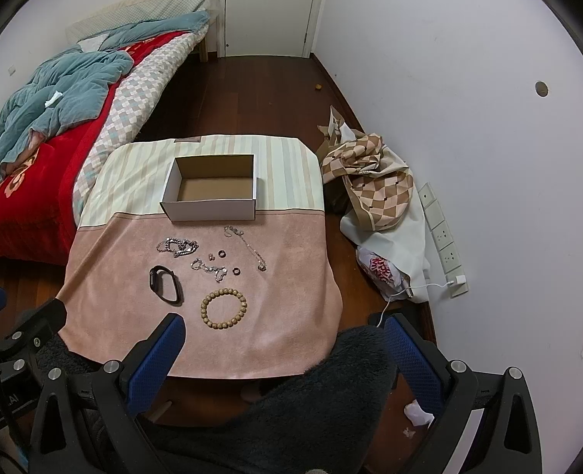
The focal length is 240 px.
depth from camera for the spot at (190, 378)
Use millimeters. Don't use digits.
Three hundred twenty-nine millimetres.
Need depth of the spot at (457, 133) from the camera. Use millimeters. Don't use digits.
Six hundred nineteen millimetres.
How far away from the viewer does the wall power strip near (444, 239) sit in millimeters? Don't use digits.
Seven hundred fifty millimetres.
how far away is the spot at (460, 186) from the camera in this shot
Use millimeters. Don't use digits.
Six hundred fifty-seven millimetres.
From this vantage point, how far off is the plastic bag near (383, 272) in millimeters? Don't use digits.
Seven hundred seventy millimetres.
